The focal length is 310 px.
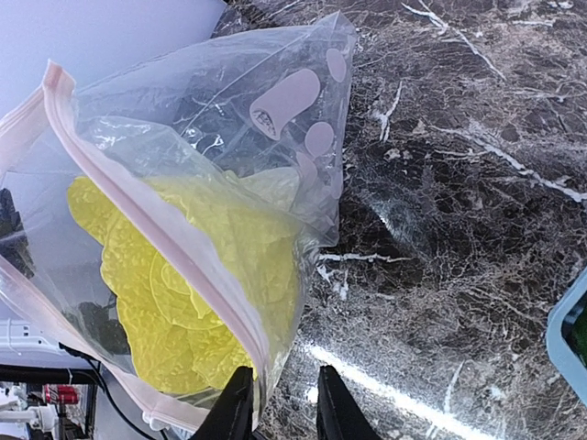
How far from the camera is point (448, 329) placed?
213mm

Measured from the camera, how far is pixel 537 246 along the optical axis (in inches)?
7.10

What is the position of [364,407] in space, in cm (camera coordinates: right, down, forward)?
(7.0, 16.5, 23.8)

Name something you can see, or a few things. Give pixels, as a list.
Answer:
- cabbage (183, 284)
- zipper (156, 220)

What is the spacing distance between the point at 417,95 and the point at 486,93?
6.9 centimetres

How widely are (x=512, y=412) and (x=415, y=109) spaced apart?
0.906 feet

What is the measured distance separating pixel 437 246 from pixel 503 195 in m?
0.068

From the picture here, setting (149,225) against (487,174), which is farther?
(487,174)

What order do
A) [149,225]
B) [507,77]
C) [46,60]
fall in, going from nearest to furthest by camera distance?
[149,225] < [507,77] < [46,60]

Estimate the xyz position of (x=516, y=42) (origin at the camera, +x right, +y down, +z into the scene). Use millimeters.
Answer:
(219, -168, 207)

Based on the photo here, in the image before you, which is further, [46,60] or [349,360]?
[46,60]

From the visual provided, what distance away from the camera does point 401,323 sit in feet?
0.785

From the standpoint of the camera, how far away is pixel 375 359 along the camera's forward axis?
0.245 metres

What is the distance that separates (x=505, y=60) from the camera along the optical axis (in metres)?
0.214

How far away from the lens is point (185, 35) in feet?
2.013

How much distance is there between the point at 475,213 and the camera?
0.717ft

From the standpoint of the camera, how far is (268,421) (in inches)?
11.70

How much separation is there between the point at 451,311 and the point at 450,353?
34mm
